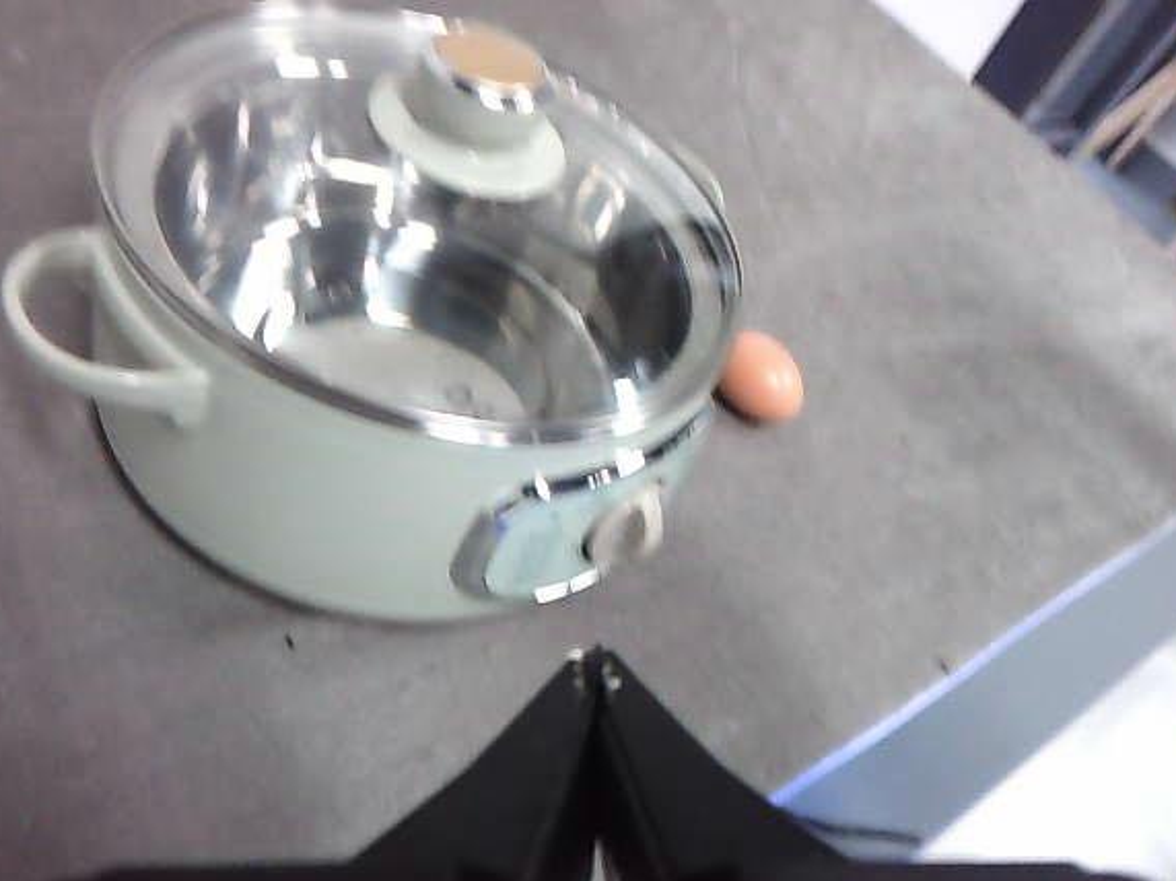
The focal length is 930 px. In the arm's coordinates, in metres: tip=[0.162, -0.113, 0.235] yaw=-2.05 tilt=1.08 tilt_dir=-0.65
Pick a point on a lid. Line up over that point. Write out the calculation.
Lid: pixel (301, 221)
Spot straight below the gripper: below the picture
Gap right in the picture ≈ -0.085 m
Gap up in the picture ≈ 0.293 m
Picture right, in the arm's axes = (cos(yaw), sin(yaw)) = (cos(-2.05), sin(-2.05)) = (-0.461, -0.887)
Picture up, in the arm's axes = (-sin(yaw), cos(yaw)) = (0.887, -0.461)
Move = gap right * picture right + gap up * picture up = -0.085 * (-0.461, -0.887) + 0.293 * (0.887, -0.461) = (0.299, -0.060) m
New position = tip + move = (0.162, -0.113) + (0.299, -0.060) = (0.461, -0.173) m
Distance to move = sqrt(0.299^2 + (-0.060)^2) = 0.305 m
Lined up already (within 0.02 m)? 0.305 >= 0.02, so no
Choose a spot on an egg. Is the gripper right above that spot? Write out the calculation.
Egg: pixel (758, 381)
Spot straight below the gripper: below the picture
Gap right in the picture ≈ 0.168 m
Gap up in the picture ≈ 0.330 m
Picture right, in the arm's axes = (cos(yaw), sin(yaw)) = (cos(-2.05), sin(-2.05)) = (-0.461, -0.887)
Picture up, in the arm's axes = (-sin(yaw), cos(yaw)) = (0.887, -0.461)
Move = gap right * picture right + gap up * picture up = 0.168 * (-0.461, -0.887) + 0.330 * (0.887, -0.461) = (0.215, -0.301) m
New position = tip + move = (0.162, -0.113) + (0.215, -0.301) = (0.377, -0.414) m
Distance to move = sqrt(0.215^2 + (-0.301)^2) = 0.370 m
Lined up (within 0.02 m)? 0.370 >= 0.02, so no
